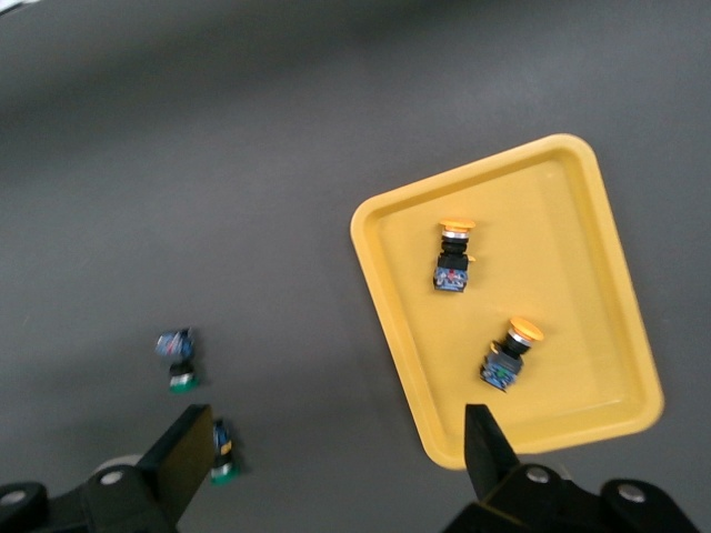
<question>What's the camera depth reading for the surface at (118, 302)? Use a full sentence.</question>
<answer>The distance between the lens and the surface at (118, 302) is 0.586 meters.</answer>
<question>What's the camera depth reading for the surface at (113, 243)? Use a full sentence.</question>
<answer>The distance between the lens and the surface at (113, 243) is 0.573 meters.</answer>
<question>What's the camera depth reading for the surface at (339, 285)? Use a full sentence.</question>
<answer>The distance between the lens and the surface at (339, 285) is 0.527 meters.</answer>
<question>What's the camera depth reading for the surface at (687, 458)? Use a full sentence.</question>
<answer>The distance between the lens and the surface at (687, 458) is 0.487 meters.</answer>
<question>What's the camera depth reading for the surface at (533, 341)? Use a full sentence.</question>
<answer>The distance between the lens and the surface at (533, 341) is 0.494 meters.</answer>
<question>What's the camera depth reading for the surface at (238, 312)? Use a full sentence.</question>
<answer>The distance between the lens and the surface at (238, 312) is 0.557 meters.</answer>
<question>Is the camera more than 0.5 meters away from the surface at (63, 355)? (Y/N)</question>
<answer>Y</answer>
